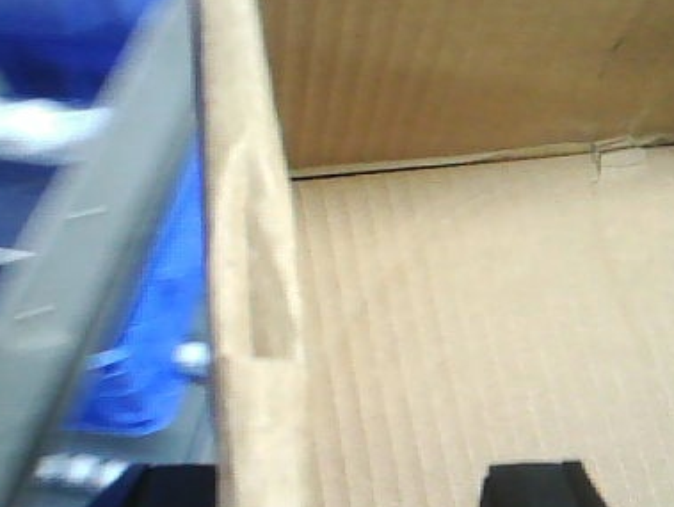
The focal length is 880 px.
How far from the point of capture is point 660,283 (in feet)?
1.09

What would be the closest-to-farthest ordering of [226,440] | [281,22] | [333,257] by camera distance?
[226,440]
[281,22]
[333,257]

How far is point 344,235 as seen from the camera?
0.32 metres

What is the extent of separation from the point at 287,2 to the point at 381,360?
4.82 inches

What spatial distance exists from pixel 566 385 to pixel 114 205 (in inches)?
7.97

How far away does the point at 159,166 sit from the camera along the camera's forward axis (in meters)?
0.42

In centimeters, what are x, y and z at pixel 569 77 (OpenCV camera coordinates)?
(8.1, -6.1, 30.6)

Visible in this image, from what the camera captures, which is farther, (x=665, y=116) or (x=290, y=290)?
(x=665, y=116)

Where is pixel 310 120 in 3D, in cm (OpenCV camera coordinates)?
(-1.0, -4.7, 31.4)

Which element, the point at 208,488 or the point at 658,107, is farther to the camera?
the point at 658,107

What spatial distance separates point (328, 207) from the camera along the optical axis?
0.33 m

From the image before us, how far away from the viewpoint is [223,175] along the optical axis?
95mm

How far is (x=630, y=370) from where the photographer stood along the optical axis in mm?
313

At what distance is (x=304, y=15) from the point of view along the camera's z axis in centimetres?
26.4

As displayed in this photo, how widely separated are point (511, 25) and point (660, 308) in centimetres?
12.3

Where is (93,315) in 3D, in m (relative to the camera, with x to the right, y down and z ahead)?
(-0.102, 0.026, 0.369)

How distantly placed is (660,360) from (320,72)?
159mm

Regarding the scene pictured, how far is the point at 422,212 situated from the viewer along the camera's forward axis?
0.33 metres

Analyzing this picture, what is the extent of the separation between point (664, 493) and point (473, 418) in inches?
2.64

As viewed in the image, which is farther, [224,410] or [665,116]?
[665,116]

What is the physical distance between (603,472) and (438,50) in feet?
0.49

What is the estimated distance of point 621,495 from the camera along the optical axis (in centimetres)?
28.8

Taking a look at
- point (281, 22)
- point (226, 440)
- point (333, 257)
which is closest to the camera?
point (226, 440)
